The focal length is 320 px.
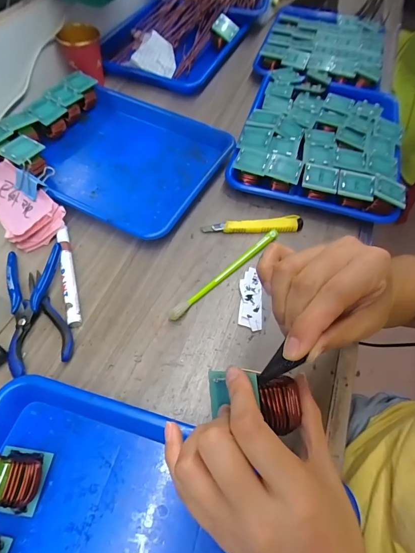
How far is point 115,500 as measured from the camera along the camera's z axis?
279 mm

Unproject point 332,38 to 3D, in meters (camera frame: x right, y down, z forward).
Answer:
(0.258, -0.493, 0.676)

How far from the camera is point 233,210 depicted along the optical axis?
0.479 m

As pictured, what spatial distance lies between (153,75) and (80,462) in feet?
2.110

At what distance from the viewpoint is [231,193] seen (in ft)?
1.606

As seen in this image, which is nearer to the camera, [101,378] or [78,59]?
[101,378]

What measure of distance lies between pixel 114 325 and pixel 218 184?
0.860ft

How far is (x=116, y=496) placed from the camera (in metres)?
0.281

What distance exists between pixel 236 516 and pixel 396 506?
0.181m

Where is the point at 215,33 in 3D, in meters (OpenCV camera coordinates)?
(0.017, -0.543, 0.728)

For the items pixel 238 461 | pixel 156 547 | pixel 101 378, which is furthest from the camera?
pixel 101 378

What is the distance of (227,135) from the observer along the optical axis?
52.4cm

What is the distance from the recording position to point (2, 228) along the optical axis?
0.431 meters

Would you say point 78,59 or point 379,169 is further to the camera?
point 78,59

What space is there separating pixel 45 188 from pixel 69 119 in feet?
0.625

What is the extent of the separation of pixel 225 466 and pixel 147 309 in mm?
250

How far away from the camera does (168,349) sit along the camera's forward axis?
0.356 meters

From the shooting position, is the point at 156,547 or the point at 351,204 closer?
the point at 156,547

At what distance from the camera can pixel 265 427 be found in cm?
15.5

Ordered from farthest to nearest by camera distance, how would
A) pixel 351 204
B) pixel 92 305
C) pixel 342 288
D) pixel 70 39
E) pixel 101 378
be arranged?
1. pixel 70 39
2. pixel 351 204
3. pixel 92 305
4. pixel 101 378
5. pixel 342 288

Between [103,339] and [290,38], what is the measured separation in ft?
2.324

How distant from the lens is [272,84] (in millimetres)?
575

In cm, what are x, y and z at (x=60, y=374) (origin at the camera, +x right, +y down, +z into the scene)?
(-15.2, 10.2, 33.5)
